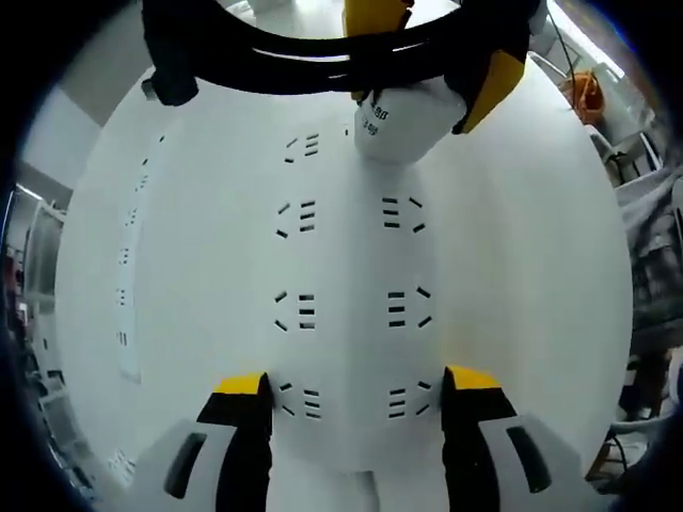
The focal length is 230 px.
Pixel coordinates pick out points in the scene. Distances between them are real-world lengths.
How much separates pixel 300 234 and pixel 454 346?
0.112 metres

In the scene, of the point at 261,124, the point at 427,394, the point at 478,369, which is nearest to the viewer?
the point at 427,394

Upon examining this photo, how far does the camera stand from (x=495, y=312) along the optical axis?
12.8 centimetres

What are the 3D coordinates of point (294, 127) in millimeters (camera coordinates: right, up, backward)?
(-45, 109, -146)

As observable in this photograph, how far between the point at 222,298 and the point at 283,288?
0.198ft

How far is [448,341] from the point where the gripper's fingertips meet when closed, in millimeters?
63

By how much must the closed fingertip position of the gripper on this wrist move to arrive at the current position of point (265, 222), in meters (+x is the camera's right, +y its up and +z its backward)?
(-0.052, 0.080, -0.008)

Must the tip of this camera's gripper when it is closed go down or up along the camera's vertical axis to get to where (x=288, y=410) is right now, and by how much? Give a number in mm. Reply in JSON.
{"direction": "down", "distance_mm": 20}

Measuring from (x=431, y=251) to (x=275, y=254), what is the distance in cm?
7.8

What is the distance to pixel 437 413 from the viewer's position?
8.9 cm

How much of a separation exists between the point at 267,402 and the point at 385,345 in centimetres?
6.1

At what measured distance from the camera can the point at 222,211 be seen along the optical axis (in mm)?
138

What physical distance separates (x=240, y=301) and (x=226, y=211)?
0.064 m

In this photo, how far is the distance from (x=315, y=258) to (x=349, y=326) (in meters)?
0.034

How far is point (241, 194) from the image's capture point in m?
0.139

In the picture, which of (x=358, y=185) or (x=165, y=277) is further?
(x=165, y=277)

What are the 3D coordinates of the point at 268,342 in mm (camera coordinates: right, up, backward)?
(-42, -37, -104)

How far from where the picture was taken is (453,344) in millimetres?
125

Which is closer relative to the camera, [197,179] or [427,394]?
[427,394]

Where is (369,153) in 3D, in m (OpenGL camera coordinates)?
(0.009, 0.059, -0.104)

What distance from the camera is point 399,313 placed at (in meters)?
0.099

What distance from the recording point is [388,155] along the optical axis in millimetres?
101

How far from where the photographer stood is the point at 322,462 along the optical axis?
0.089m

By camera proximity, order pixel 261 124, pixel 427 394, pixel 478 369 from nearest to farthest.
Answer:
pixel 427 394 < pixel 478 369 < pixel 261 124

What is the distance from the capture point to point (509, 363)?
122 millimetres

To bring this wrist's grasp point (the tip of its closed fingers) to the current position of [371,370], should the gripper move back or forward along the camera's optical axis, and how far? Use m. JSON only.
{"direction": "back", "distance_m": 0.031}
